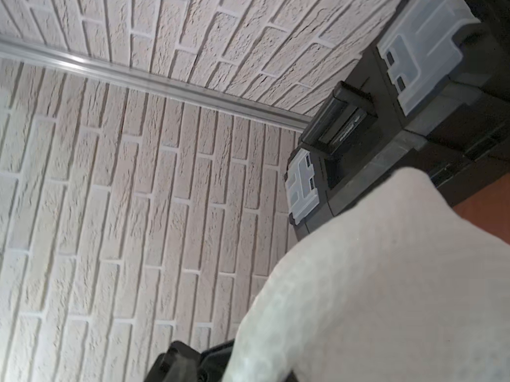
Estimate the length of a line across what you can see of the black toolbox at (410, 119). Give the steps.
Physical span ≈ 23.7 cm
Edge pixels: (359, 61), (474, 192)
Span in pixels = √((474 − 359)² + (192 − 61)²) = 174 px
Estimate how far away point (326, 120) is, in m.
0.508
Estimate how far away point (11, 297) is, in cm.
70.0
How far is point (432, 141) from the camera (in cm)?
38.6
